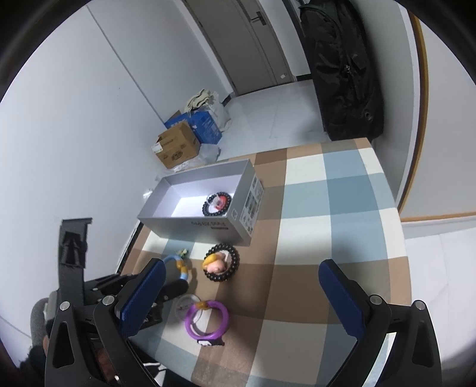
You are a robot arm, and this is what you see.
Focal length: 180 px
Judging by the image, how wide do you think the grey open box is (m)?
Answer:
0.114 meters.
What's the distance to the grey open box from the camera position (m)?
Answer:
0.204 meters.
